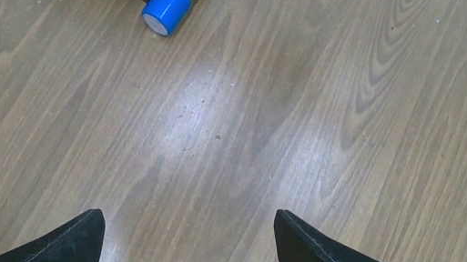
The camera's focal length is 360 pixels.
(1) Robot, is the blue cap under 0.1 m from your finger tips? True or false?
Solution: False
